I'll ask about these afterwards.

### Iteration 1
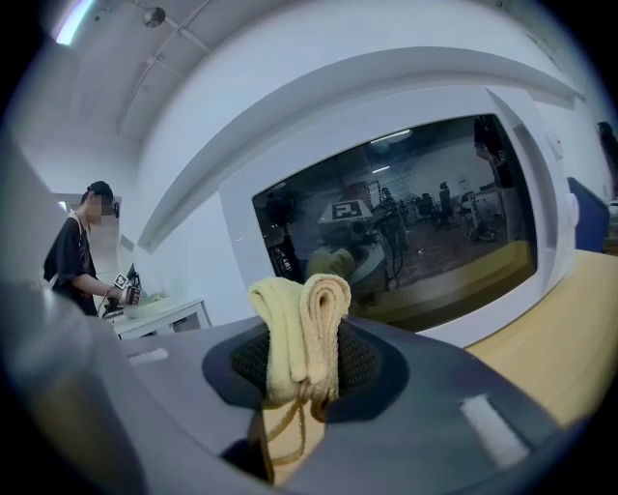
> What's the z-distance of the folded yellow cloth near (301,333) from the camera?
approximately 7.6 centimeters
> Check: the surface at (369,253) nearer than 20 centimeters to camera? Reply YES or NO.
YES
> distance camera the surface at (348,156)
approximately 10.6 centimeters

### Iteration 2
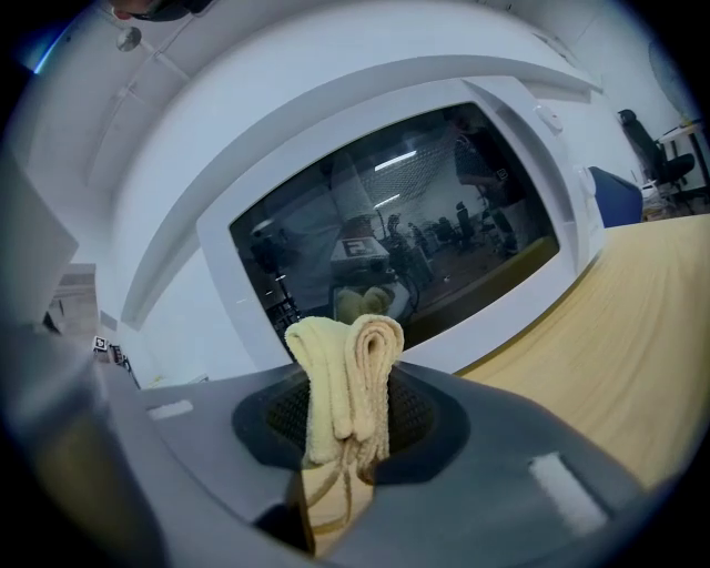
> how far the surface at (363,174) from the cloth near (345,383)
approximately 14.0 centimeters
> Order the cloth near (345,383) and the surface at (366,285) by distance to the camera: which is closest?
the cloth near (345,383)
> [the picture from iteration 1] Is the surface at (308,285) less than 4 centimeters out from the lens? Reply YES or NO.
NO
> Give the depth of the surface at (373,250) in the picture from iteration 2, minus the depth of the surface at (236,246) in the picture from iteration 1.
-3.1 centimeters
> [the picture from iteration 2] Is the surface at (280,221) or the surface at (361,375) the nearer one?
the surface at (361,375)
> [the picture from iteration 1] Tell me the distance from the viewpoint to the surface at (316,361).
approximately 7.5 centimeters
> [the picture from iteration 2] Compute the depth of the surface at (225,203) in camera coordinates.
approximately 13.0 centimeters
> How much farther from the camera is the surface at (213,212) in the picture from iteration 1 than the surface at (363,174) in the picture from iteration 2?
63.0 centimeters
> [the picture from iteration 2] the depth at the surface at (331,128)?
approximately 11.3 centimeters
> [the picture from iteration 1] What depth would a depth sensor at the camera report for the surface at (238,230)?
approximately 14.9 centimeters
